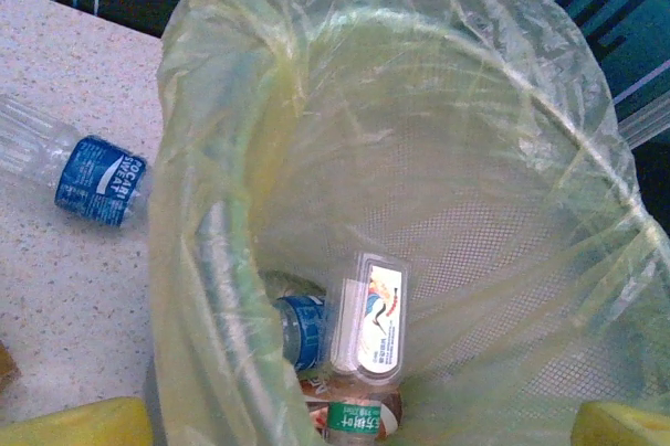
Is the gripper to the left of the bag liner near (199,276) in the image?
Nope
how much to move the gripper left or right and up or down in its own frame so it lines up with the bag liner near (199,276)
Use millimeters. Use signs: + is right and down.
-32, -32
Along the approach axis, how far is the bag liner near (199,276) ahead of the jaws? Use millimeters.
7
